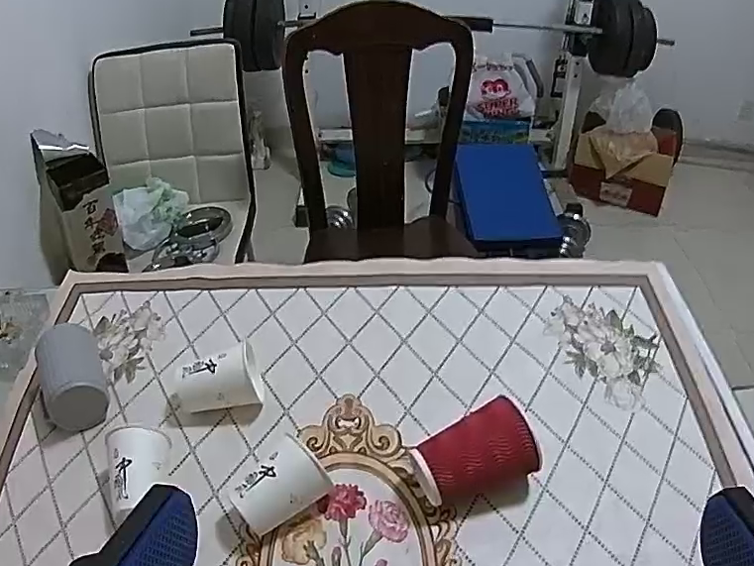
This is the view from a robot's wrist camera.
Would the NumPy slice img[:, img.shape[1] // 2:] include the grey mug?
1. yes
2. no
2. no
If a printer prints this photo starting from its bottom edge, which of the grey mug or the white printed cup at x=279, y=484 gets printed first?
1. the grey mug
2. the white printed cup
2. the white printed cup
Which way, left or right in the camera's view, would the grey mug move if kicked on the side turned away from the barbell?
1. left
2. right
2. right
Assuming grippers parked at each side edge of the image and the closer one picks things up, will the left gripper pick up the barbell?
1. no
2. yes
1. no
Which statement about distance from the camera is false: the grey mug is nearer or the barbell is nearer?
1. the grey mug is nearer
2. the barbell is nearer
2. the barbell is nearer
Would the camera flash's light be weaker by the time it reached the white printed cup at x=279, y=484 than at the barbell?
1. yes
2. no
2. no
